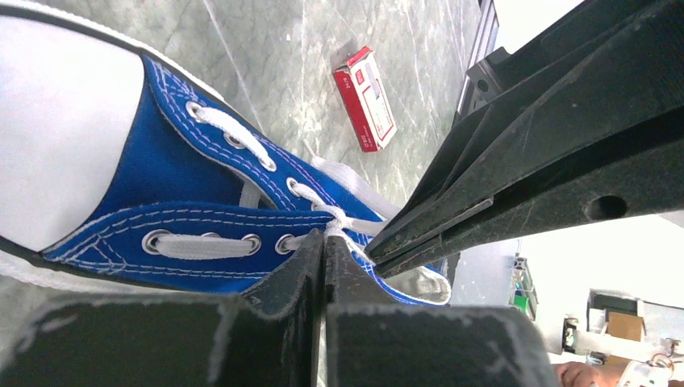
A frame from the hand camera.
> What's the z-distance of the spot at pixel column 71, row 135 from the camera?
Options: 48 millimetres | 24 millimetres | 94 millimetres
94 millimetres
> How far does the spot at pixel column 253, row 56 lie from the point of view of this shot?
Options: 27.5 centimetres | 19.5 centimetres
19.5 centimetres
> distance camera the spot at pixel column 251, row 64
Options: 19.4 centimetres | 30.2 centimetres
19.4 centimetres
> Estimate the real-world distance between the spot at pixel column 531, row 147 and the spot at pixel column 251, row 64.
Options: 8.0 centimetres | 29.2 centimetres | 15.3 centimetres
15.3 centimetres
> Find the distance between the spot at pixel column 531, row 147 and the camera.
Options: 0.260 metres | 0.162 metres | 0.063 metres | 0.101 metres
0.101 metres
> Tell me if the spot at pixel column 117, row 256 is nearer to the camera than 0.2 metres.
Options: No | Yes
Yes
